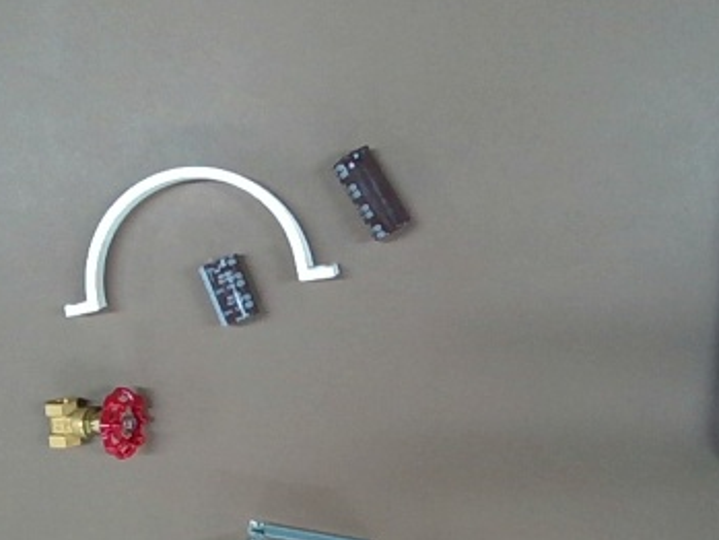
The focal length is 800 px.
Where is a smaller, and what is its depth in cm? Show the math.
Pixel: (227, 283)
Opposite edges: (218, 258), (242, 322)
Span in the image = √((242 − 218)² + (322 − 258)²) = 68 px
True span ≈ 4.8 cm
Depth = focal length × true span ÷ span in the image = 800 × 4.8 ÷ 68 = 56.5 cm
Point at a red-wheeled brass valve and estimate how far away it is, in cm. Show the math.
Pixel: (118, 419)
Opposite edges: (50, 423), (147, 423)
Span in the image = 147 − 50 = 97 px
True span ≈ 7.2 cm
Depth = focal length × true span ÷ span in the image = 800 × 7.2 ÷ 97 = 59.4 cm
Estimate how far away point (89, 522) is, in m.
0.629
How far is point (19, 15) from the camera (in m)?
0.568
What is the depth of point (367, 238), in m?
0.581
